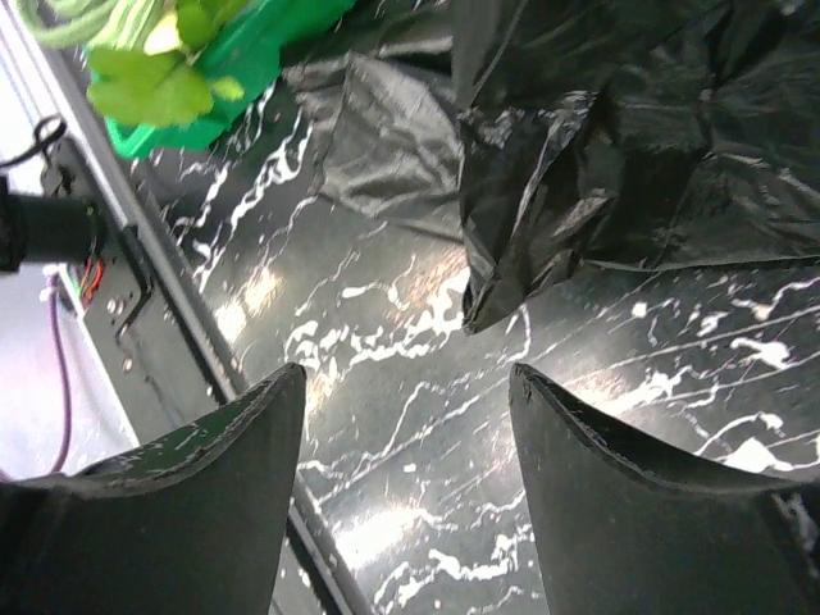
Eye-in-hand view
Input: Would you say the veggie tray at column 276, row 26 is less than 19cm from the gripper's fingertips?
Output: no
